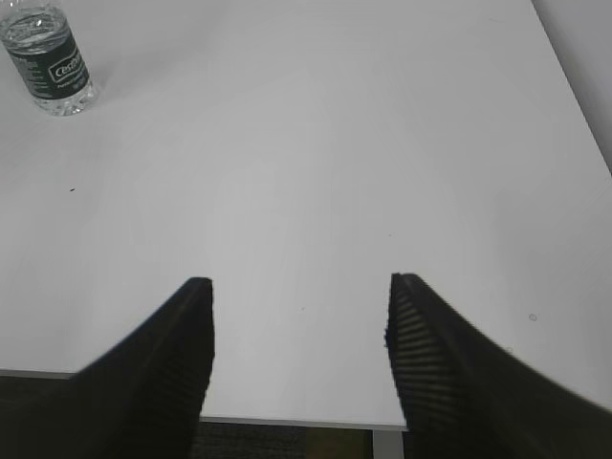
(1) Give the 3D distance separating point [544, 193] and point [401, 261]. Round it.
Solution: 18 cm.
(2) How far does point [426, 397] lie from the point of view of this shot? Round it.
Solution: 9 cm.
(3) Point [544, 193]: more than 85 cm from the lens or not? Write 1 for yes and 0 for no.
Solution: 0
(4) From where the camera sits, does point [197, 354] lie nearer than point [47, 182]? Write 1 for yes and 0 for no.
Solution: 1
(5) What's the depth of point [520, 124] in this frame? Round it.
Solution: 54 cm.
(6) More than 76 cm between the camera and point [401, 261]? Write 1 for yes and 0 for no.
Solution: 0
